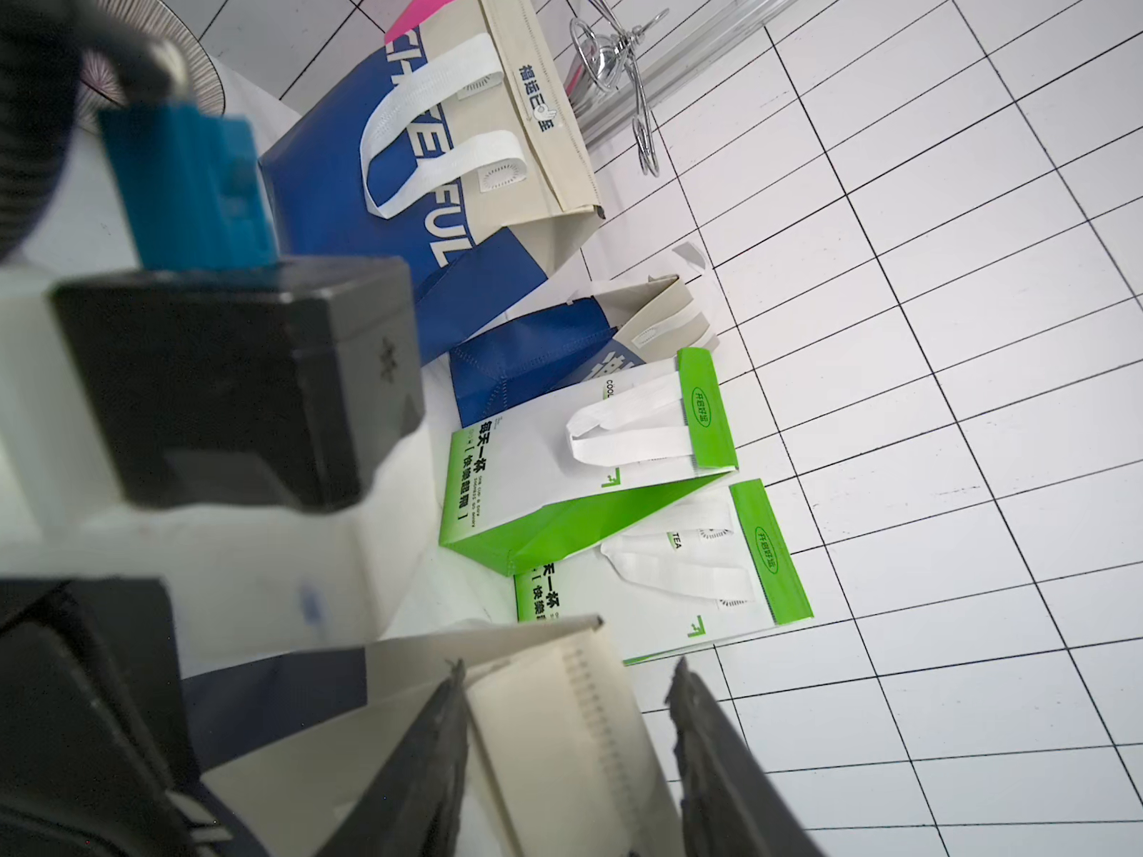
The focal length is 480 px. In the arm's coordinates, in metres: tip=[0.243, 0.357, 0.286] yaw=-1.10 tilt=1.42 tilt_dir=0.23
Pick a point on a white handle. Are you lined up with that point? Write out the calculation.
White handle: pixel (456, 69)
Spot straight below the gripper: (571, 701)
Offset right in the image ≈ -0.082 m
Offset up in the image ≈ 0.368 m
Image right, in the arm's axes = (cos(yaw), sin(yaw)) = (cos(-1.10), sin(-1.10)) = (0.454, -0.891)
Image up, in the arm's axes = (-sin(yaw), cos(yaw)) = (0.891, 0.454)
Move = offset right × image right + offset up × image up = -0.082 × (0.454, -0.891) + 0.368 × (0.891, 0.454) = (0.291, 0.240) m
New position = tip + move = (0.243, 0.357) + (0.291, 0.240) = (0.534, 0.597) m
Length of the move = √(0.291² + 0.240²) = 0.377 m
Lined up (within 0.02 m)? 0.377 ≥ 0.02, so no
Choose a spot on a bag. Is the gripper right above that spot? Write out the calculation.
Bag: pixel (432, 168)
Spot straight below the gripper: (571, 701)
Offset right in the image ≈ -0.053 m
Offset up in the image ≈ 0.315 m
Image right, in the arm's axes = (cos(yaw), sin(yaw)) = (cos(-1.10), sin(-1.10)) = (0.454, -0.891)
Image up, in the arm's axes = (-sin(yaw), cos(yaw)) = (0.891, 0.454)
Move = offset right × image right + offset up × image up = -0.053 × (0.454, -0.891) + 0.315 × (0.891, 0.454) = (0.257, 0.190) m
New position = tip + move = (0.243, 0.357) + (0.257, 0.190) = (0.500, 0.547) m
Length of the move = √(0.257² + 0.190²) = 0.320 m
Lined up (within 0.02 m)? 0.320 ≥ 0.02, so no
